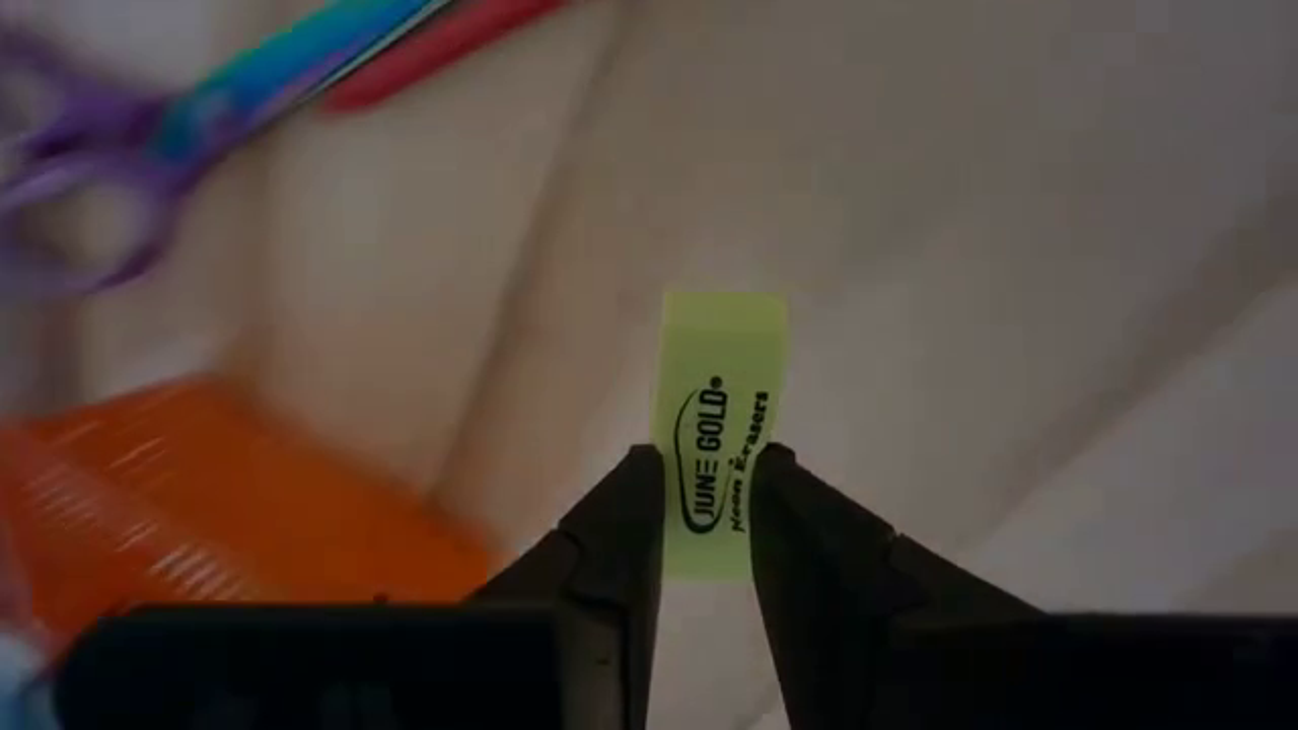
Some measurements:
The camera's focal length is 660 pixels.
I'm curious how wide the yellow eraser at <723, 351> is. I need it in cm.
1.8 centimetres

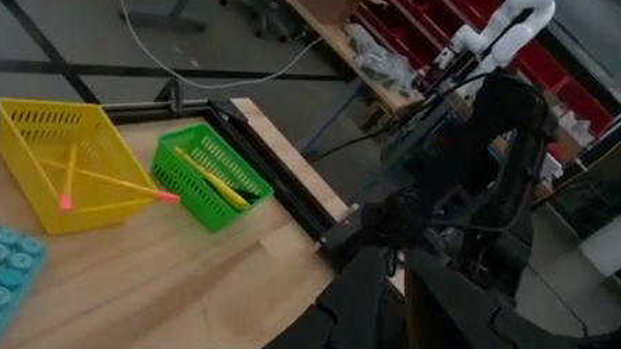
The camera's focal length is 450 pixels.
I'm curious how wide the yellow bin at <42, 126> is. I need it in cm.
12.0 centimetres

